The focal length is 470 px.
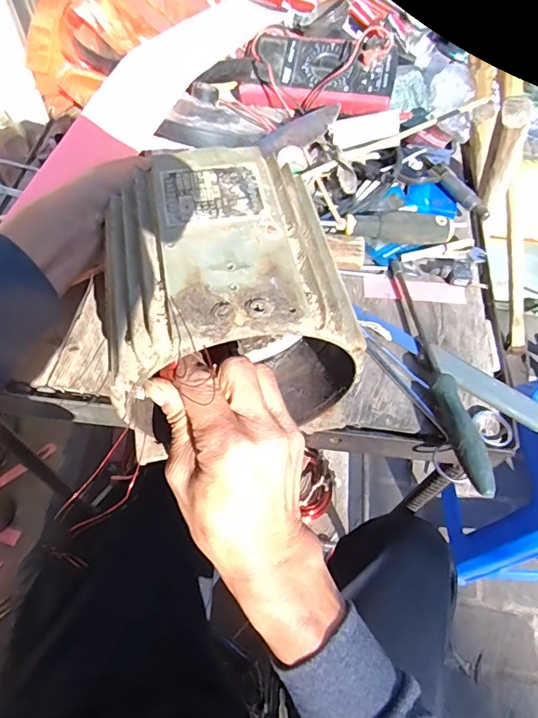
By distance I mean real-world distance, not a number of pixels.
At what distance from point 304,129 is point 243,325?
14.23 inches

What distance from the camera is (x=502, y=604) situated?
107.4 cm

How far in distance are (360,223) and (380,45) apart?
0.247 m

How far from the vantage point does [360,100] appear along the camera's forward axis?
1.773 ft

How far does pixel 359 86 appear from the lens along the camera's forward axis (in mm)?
542

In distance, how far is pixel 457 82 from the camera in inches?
22.33

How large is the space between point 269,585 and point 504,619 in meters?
1.061

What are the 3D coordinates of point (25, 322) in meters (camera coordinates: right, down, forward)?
(-0.172, -0.026, 0.330)

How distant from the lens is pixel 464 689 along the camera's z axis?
3.194 ft

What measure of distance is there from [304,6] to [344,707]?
8.414 feet

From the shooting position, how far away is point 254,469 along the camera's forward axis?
255 millimetres

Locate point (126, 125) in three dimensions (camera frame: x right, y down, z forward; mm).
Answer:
(-154, -253, 503)

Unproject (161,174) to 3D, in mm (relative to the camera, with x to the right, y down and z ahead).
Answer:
(-70, -121, 304)

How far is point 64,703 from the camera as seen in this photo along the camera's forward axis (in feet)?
1.435

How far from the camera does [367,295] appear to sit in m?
0.473

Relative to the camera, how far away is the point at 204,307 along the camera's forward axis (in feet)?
0.817

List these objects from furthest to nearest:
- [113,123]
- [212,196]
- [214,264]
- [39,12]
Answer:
[39,12]
[113,123]
[212,196]
[214,264]

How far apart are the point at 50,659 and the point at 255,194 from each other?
49.0 centimetres

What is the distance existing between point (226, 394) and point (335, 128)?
0.387 metres

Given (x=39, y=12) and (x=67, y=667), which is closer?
(x=67, y=667)

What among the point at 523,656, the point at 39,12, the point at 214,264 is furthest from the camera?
the point at 523,656

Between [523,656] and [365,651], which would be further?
[523,656]
